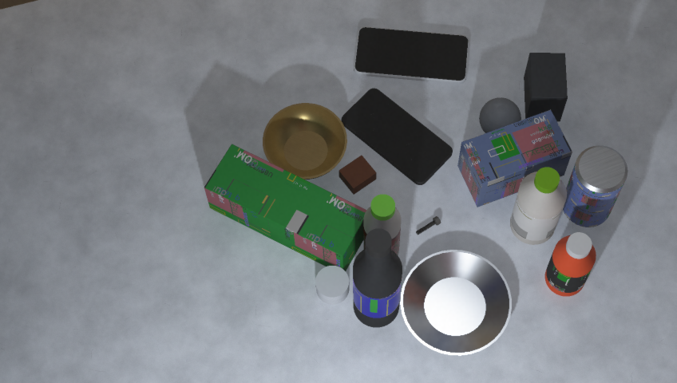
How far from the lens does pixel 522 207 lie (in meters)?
1.598

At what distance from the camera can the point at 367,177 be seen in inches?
66.84

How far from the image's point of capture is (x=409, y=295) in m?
1.634

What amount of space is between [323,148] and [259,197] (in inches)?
5.76

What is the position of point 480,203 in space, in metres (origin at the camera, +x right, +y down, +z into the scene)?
(0.190, 0.017, 1.692)

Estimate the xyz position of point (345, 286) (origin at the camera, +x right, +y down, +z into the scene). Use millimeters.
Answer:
(9, 122, 1628)

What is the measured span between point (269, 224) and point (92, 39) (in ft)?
1.352

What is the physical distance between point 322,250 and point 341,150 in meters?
0.162

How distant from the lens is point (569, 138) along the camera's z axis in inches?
68.49

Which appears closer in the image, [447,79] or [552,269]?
[552,269]

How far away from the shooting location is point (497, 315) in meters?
1.624

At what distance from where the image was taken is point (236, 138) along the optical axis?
174.8cm

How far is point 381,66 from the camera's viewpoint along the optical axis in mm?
1780

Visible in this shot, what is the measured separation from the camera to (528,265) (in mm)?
1666

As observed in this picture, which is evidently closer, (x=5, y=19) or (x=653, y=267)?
(x=653, y=267)

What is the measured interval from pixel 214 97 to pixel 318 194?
244mm

